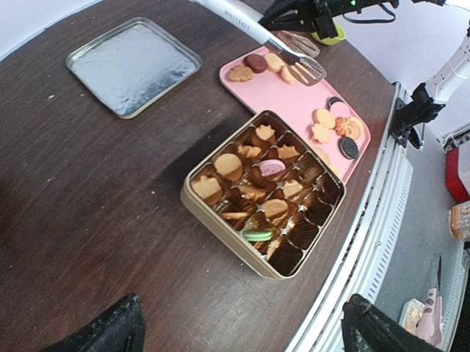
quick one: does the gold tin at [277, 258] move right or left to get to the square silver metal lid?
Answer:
left
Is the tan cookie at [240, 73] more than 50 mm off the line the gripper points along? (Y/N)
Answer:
Y
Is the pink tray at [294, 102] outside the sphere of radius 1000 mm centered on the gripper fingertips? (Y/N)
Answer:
N
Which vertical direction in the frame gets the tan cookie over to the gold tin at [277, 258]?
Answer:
down
